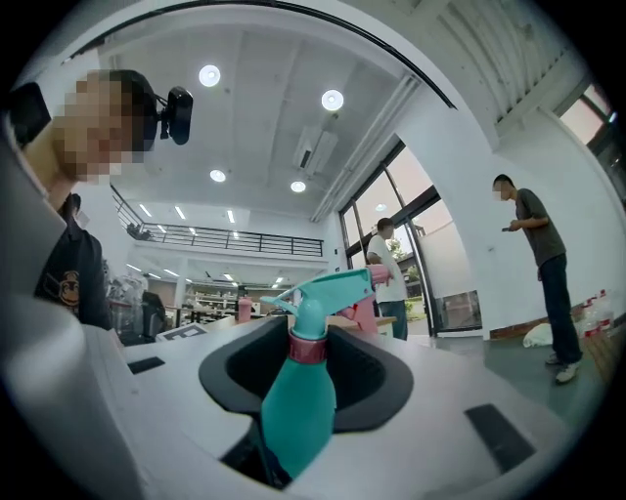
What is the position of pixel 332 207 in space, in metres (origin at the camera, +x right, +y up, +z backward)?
(0.823, 1.429, -5.133)

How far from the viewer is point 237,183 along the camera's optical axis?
4.638m

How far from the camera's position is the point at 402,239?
288.8 centimetres

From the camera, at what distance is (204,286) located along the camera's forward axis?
187.52 inches

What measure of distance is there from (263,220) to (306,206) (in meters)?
1.813

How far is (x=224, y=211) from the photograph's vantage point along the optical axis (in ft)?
16.745

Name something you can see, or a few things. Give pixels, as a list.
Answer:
- pink ring (308,348)

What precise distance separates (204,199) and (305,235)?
13.719 ft

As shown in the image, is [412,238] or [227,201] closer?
[412,238]

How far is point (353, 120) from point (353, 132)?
0.329 meters

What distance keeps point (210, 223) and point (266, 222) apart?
2222 mm

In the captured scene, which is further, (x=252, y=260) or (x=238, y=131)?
(x=252, y=260)

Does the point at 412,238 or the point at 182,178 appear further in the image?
the point at 182,178

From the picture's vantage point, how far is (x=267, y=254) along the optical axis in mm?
4682

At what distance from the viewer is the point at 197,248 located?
3.927 meters

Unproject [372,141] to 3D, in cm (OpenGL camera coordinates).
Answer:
(155.4, 262.2, -301.5)

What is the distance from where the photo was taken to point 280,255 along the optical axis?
15.804 ft

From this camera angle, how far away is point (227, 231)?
4.772 metres
